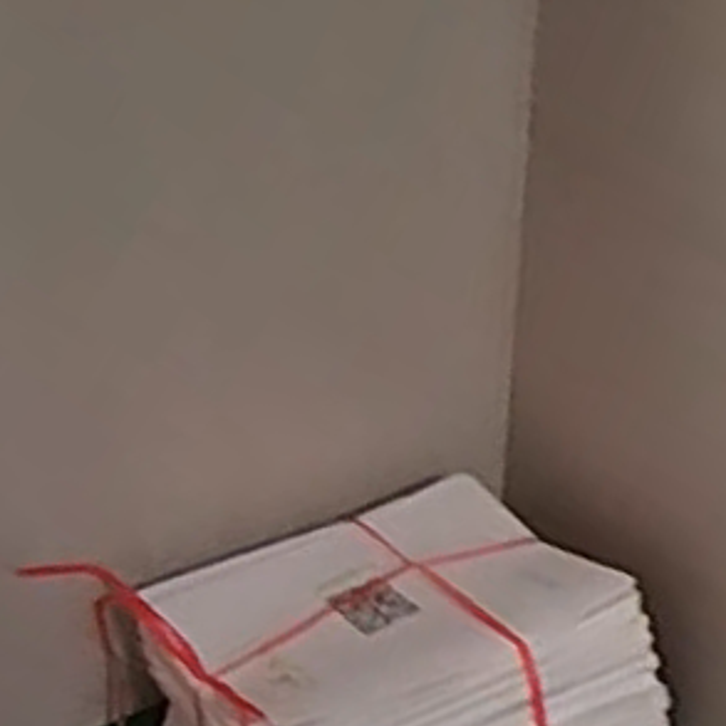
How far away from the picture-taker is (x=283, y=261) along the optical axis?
0.77 metres

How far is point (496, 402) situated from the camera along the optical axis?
87.6 centimetres

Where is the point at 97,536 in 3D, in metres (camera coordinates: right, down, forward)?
(-0.140, 0.092, 0.781)

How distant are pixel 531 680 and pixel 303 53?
0.32m

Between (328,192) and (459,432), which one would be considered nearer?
(328,192)

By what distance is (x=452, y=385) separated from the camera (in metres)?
0.85

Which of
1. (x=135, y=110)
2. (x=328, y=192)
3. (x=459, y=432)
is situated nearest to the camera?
(x=135, y=110)

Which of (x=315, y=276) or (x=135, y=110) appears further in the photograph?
(x=315, y=276)

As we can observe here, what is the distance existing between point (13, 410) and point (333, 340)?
0.580 ft

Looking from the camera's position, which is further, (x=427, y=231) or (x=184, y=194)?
(x=427, y=231)

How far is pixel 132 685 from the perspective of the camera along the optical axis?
32.26 inches

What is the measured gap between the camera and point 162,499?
0.79m

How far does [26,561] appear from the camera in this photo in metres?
0.77

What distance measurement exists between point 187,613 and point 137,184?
8.84 inches

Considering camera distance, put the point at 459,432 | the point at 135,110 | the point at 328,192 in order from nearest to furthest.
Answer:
1. the point at 135,110
2. the point at 328,192
3. the point at 459,432

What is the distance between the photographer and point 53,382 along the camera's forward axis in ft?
2.40

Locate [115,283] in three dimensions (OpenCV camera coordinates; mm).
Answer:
(-121, -39, 720)

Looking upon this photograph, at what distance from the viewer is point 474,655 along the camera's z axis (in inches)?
28.25

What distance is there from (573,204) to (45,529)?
1.061 feet

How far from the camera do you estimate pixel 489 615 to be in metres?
0.75

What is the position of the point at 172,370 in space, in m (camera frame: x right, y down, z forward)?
(-0.098, 0.004, 0.759)

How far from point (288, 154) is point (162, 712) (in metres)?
0.32

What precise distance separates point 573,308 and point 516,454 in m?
0.11
